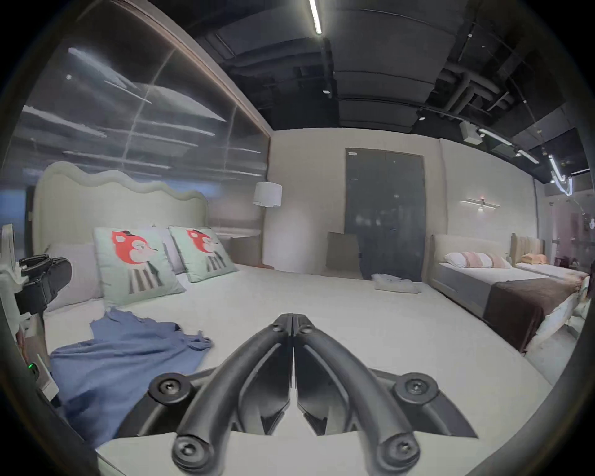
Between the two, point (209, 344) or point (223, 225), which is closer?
point (209, 344)

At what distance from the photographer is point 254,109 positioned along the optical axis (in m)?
2.235

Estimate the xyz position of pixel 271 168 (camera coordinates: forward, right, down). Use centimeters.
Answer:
(303.8, -48.5, -130.0)

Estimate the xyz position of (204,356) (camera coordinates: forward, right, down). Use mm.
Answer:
(345, -240, 302)

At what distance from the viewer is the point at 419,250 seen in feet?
8.214

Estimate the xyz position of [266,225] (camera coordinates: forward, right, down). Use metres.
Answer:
(3.035, -0.543, -0.245)

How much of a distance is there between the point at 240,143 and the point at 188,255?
1.899 meters

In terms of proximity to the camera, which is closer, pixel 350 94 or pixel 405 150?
pixel 350 94

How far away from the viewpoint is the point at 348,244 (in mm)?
1952

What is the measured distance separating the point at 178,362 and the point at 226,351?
13.9 cm

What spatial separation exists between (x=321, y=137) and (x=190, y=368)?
3.378 m

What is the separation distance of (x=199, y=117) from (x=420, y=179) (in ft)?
10.868

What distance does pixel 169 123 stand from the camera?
1.026m

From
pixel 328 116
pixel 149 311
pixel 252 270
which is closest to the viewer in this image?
pixel 149 311

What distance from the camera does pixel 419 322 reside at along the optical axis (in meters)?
0.553

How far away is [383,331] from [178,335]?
0.658 metres

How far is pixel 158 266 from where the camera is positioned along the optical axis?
2.147 ft

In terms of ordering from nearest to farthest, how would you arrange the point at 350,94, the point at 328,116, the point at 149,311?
the point at 149,311 < the point at 350,94 < the point at 328,116

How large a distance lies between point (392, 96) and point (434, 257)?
98.59 inches

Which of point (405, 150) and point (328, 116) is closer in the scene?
point (405, 150)

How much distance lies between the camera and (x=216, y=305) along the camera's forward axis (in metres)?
0.664

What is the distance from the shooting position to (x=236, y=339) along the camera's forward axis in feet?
1.500

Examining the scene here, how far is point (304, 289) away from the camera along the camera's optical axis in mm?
975
